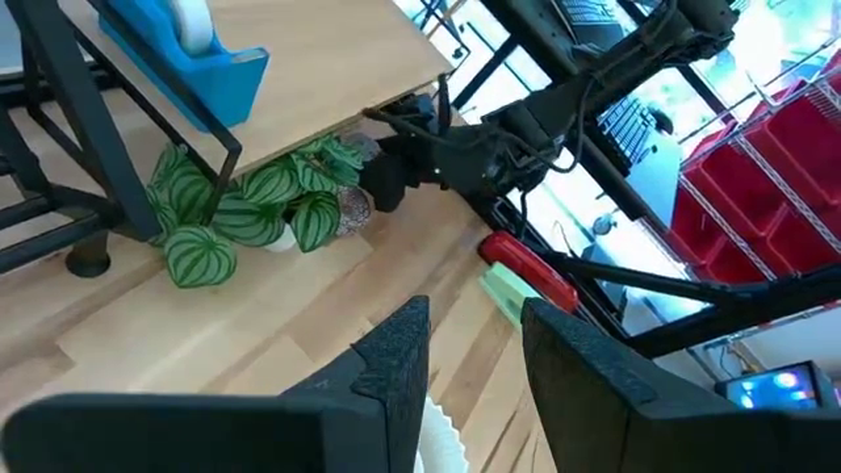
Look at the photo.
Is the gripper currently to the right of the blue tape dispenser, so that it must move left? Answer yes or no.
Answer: yes
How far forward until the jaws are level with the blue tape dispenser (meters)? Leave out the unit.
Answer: 0.210
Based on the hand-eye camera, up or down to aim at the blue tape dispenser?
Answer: up
